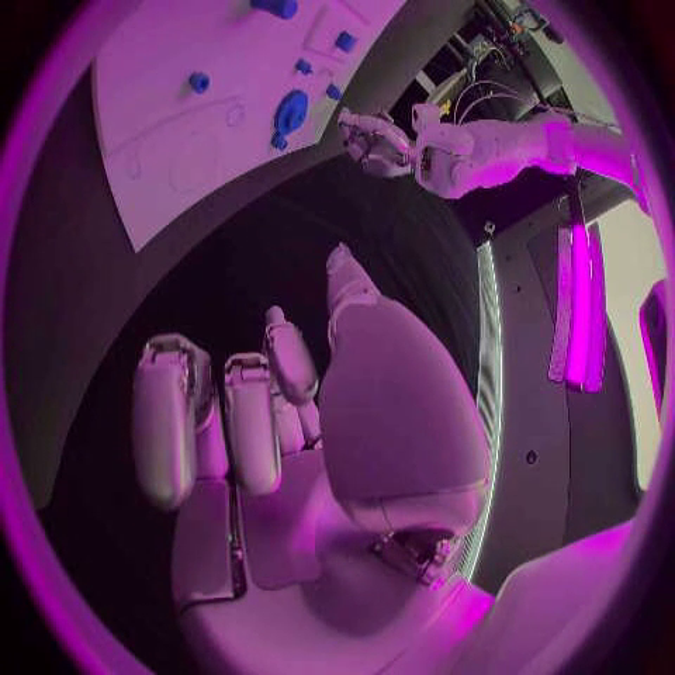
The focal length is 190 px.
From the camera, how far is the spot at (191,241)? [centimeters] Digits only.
24.9
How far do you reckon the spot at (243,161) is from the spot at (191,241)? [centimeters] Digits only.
13.4
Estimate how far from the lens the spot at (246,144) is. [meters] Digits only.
0.195
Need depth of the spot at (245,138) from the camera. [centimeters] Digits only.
18.5
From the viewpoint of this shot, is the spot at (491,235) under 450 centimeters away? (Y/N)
Y.
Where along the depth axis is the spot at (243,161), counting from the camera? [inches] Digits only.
8.6
